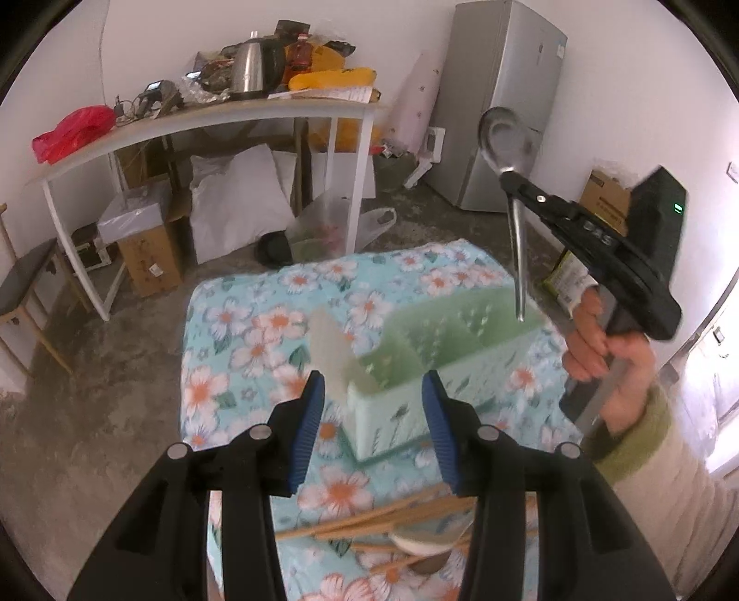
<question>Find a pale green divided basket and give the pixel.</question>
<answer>(461,369)</answer>
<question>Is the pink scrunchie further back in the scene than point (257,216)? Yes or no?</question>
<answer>The camera can't see the pink scrunchie from here.</answer>
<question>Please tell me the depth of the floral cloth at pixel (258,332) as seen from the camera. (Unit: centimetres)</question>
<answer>Around 34.6 cm.</answer>
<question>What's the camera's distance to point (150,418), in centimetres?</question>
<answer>The depth is 64.0 cm.</answer>
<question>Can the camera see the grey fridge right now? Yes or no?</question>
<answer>yes</answer>
